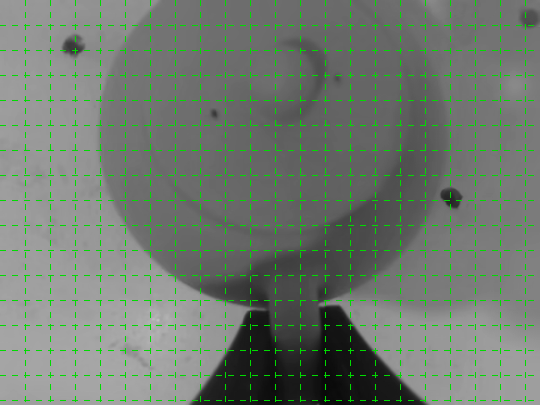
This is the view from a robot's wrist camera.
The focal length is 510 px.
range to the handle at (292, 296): 4.3 inches
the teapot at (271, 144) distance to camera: 7.0 inches
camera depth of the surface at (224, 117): 6.9 inches
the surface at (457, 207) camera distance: 7.8 inches
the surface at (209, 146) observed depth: 6.9 inches
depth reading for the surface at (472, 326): 8.0 inches
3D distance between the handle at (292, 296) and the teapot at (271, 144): 3.2 inches
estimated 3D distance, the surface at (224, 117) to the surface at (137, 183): 1.5 inches
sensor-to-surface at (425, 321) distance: 8.0 inches
